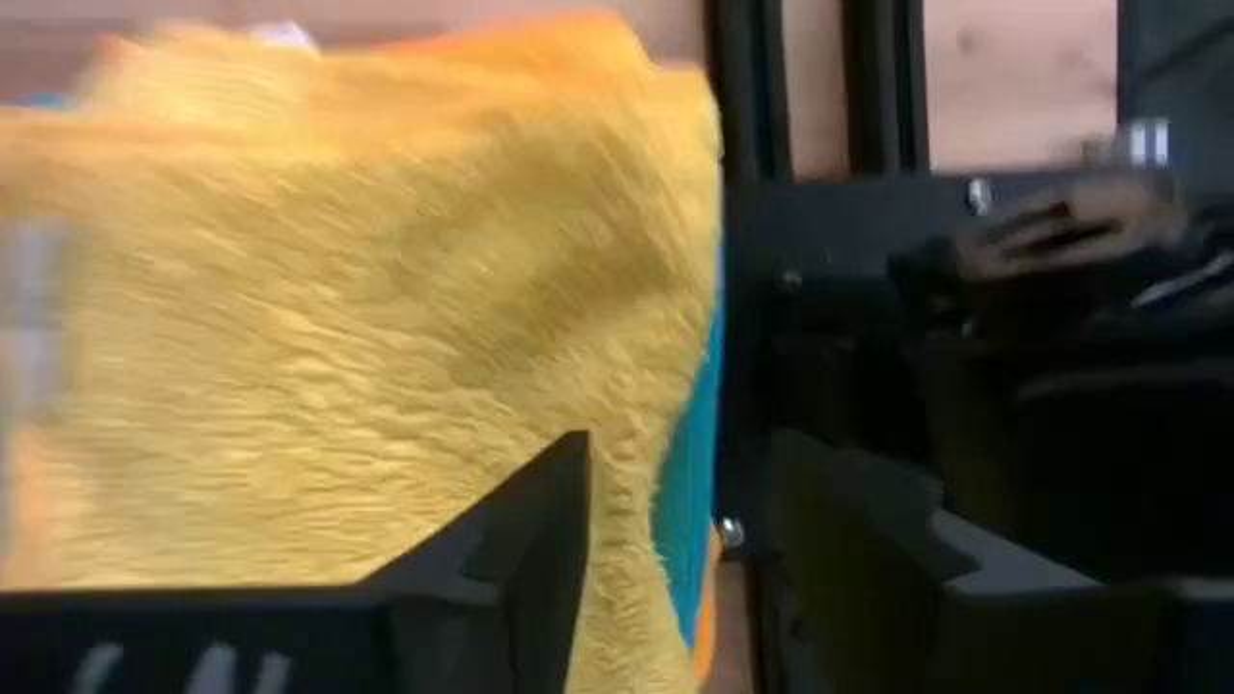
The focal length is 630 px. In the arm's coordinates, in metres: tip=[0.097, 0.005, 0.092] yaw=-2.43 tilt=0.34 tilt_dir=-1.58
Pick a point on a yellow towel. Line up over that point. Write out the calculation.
Yellow towel: at (392, 280)
Spot straight below the gripper: (638, 414)
Offset right in the picture ≈ -0.054 m
Offset up in the picture ≈ 0.029 m
Picture right, in the arm's axes = (cos(yaw), sin(yaw)) = (cos(-2.43), sin(-2.43)) = (-0.757, -0.653)
Picture up, in the arm's axes = (-sin(yaw), cos(yaw)) = (0.653, -0.757)
Move = offset right · picture right + offset up · picture up = -0.054 · (-0.757, -0.653) + 0.029 · (0.653, -0.757) = (0.060, 0.013) m
Goal = tip + move = (0.097, 0.005) + (0.060, 0.013) = (0.157, 0.018) m
Distance to move = √(0.060² + 0.013²) = 0.061 m
Lined up to begin with (within 0.02 m)? 0.061 ≥ 0.02, so no
